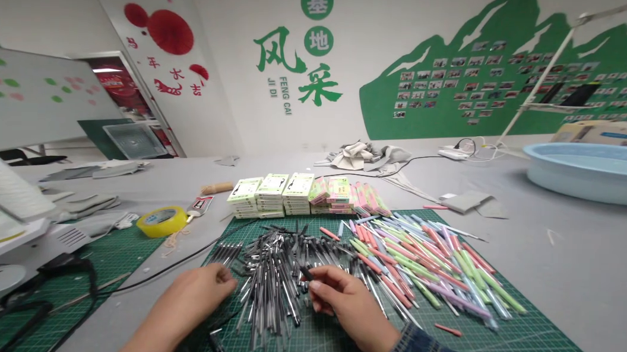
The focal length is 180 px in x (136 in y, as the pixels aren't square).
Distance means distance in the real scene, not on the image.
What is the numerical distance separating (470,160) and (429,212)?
0.638 meters

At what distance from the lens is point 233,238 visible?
19.28 inches

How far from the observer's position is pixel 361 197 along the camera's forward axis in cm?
57.0

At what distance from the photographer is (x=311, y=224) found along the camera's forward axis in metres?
0.518

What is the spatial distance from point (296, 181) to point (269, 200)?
0.387ft

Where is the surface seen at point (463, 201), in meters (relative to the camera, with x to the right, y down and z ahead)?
(0.473, 0.108, 0.571)

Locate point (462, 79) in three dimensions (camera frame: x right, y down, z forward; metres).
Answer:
(2.075, -1.772, 2.595)

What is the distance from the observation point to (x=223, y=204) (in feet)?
2.209

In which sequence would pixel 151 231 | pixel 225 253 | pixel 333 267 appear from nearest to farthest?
pixel 333 267, pixel 225 253, pixel 151 231

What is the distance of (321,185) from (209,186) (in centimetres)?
49.1

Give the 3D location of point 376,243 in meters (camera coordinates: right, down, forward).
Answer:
(0.149, 0.209, 0.423)

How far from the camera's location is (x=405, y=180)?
751 millimetres

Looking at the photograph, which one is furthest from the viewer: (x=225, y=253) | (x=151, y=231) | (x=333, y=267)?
(x=151, y=231)

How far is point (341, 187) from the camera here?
22.05 inches

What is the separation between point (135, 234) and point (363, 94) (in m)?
3.172

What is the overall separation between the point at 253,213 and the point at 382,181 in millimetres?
508

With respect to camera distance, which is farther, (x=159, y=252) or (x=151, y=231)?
(x=151, y=231)

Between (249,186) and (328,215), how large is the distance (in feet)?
0.923

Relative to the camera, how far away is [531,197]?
580mm

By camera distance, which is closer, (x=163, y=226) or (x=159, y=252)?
(x=159, y=252)

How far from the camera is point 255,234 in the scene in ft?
1.641

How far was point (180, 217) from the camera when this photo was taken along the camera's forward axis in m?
0.563
